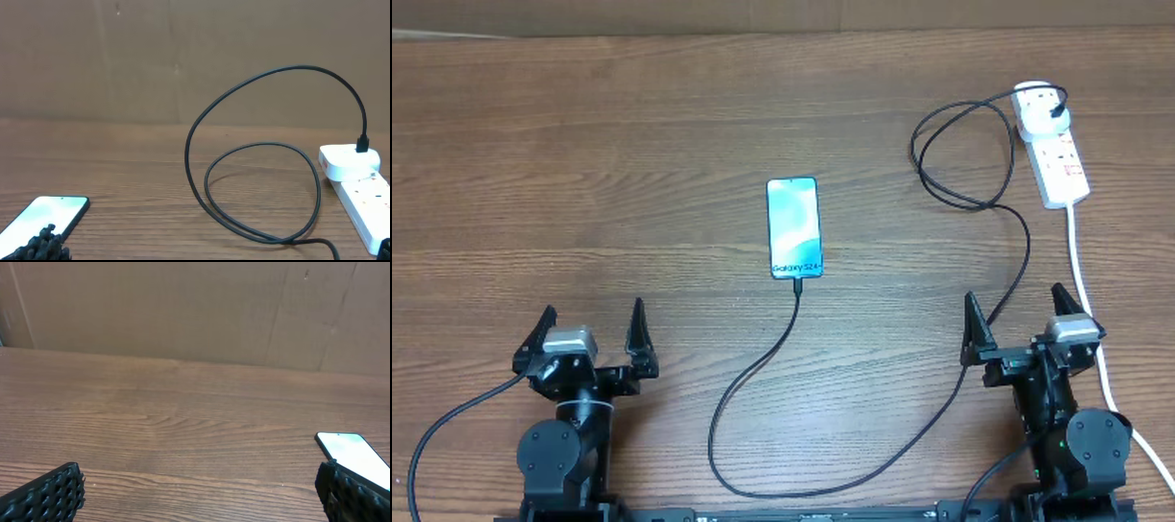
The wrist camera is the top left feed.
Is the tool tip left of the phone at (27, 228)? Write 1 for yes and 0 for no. 0
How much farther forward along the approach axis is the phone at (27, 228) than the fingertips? Around 20.9 cm
